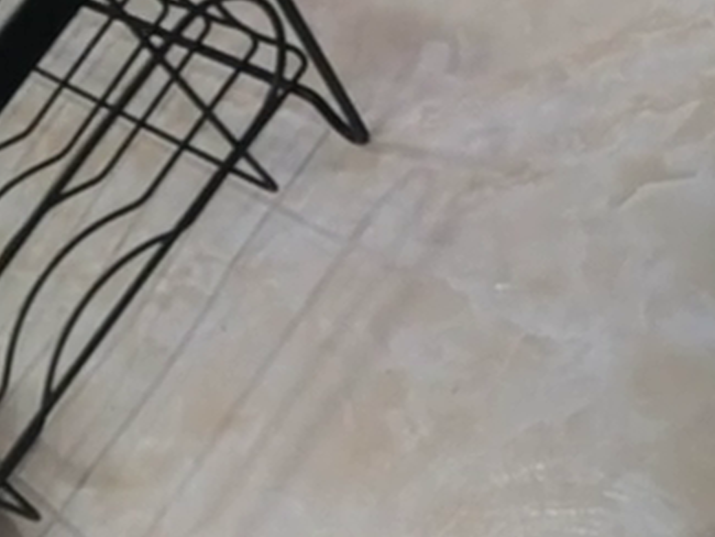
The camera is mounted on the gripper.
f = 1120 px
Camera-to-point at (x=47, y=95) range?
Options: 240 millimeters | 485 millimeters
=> 485 millimeters
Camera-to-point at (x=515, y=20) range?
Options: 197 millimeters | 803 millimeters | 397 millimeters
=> 397 millimeters
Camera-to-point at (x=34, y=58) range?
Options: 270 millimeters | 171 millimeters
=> 270 millimeters
